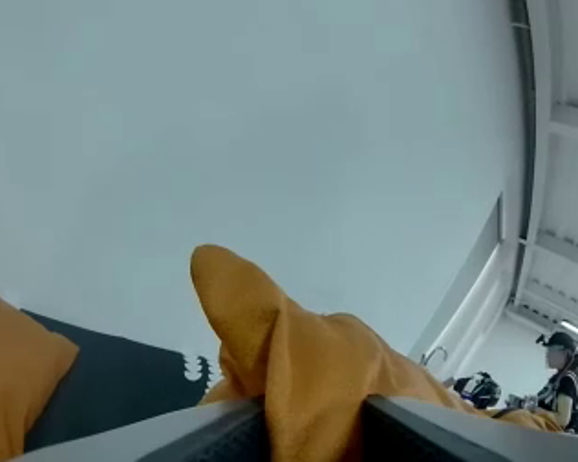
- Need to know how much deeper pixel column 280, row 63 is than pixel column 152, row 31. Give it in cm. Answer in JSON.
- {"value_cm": 14.4}
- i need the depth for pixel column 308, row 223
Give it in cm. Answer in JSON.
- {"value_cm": 70.8}
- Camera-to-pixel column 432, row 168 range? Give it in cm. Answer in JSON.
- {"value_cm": 99.5}
